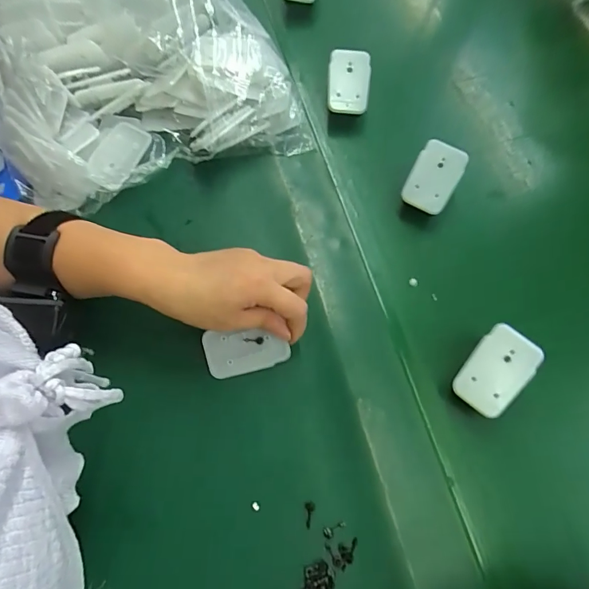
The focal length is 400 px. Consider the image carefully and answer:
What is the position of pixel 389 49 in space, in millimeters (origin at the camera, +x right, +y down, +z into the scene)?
(159, -408, 671)

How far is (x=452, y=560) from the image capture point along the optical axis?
311 mm

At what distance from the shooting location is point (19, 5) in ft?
1.242

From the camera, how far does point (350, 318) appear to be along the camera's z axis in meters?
0.364

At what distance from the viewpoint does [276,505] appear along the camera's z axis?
1.017 feet

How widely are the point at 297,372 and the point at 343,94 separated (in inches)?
11.25

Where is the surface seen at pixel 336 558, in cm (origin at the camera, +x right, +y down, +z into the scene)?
(3.0, 19.3, 29.5)

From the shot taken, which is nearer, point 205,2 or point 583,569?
point 583,569

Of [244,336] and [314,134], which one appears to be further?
[314,134]

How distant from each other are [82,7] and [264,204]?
10.14 inches

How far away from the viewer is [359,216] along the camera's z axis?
0.404 metres

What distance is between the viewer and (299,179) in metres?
0.409

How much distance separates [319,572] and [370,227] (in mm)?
293

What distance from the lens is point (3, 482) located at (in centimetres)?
17.4

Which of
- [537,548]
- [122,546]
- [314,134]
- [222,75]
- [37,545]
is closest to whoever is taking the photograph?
[37,545]

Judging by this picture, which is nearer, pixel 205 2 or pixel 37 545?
pixel 37 545

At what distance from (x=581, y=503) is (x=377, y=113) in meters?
0.802

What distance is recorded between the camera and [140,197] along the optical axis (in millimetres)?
395

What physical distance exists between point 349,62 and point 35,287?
356mm

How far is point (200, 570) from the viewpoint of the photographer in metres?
0.297

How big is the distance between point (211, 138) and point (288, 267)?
0.510 feet

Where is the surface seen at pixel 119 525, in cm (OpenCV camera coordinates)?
(-13.1, 17.2, 30.1)

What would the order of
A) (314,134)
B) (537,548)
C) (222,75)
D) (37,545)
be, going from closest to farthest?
1. (37,545)
2. (537,548)
3. (222,75)
4. (314,134)
